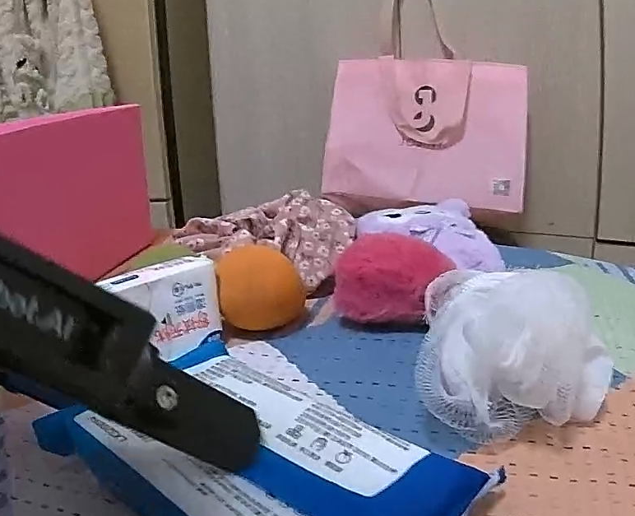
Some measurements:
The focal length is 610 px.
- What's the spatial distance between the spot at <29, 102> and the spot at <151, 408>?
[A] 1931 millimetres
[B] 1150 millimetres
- B
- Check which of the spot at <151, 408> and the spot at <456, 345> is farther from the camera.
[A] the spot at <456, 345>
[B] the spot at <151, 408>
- A
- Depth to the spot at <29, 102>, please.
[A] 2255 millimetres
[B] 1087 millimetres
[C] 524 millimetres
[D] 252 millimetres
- B
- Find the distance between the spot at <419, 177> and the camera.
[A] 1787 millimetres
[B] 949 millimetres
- B
